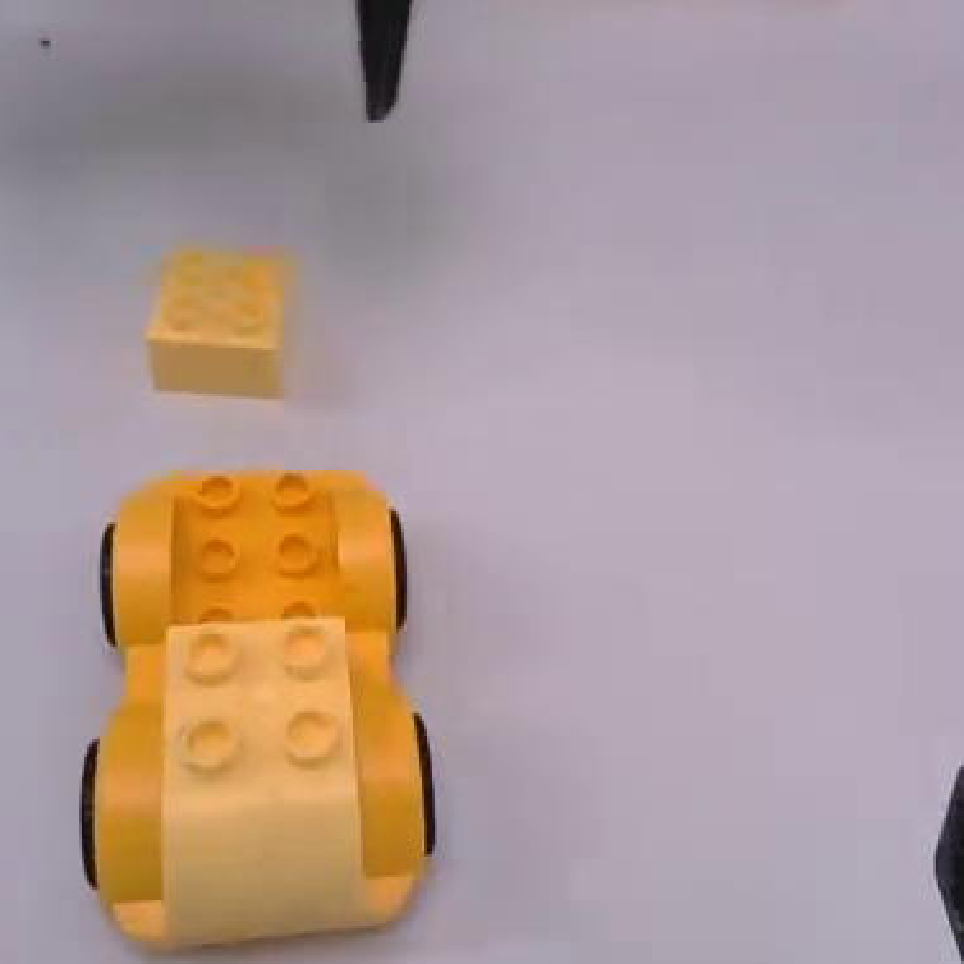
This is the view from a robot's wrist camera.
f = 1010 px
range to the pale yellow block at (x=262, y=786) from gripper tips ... 8 centimeters
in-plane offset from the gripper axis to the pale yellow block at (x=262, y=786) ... left: 3 centimeters, then down: 5 centimeters
